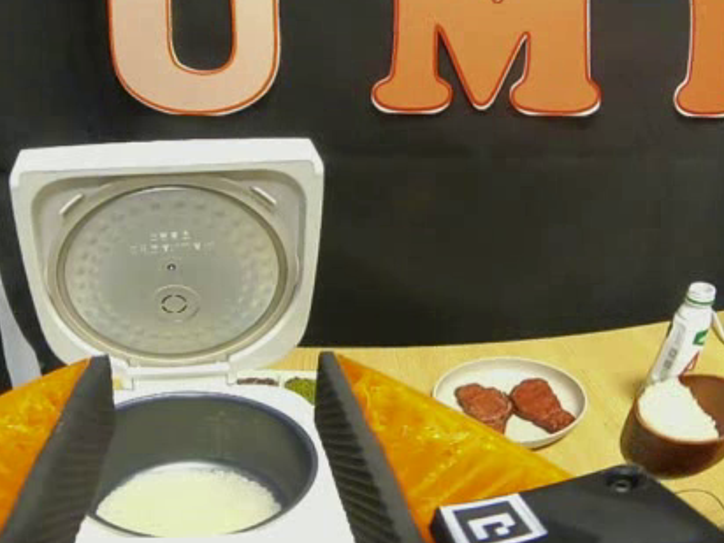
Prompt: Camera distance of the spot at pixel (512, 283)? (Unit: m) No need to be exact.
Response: Roughly 0.94 m.

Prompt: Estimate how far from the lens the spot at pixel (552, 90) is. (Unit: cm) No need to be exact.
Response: Roughly 79 cm.

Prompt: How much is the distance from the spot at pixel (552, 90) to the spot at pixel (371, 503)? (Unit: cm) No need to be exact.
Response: Roughly 82 cm.

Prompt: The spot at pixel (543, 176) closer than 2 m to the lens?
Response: Yes.

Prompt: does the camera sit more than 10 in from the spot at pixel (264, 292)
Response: Yes.

